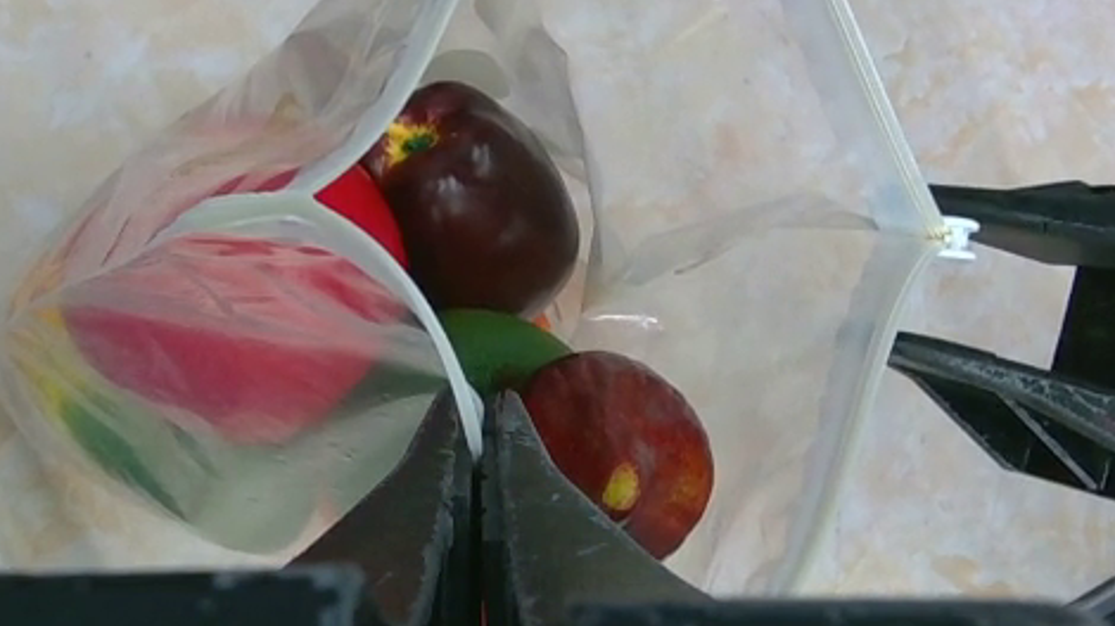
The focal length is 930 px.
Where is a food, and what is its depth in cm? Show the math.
Pixel: (625, 437)
Endpoints: (550, 363), (701, 514)
Size in the image = √((701 - 550)² + (514 - 363)²) = 214 px
Physical size ≈ 4.3 cm
Distance = focal length × physical size / size in the image = 930 × 4.3 / 214 = 18.7 cm
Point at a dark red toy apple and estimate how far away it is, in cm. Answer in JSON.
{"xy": [478, 197], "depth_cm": 22.2}
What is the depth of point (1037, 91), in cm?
54.3
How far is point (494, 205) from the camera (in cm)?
22.3
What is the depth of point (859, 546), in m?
0.434
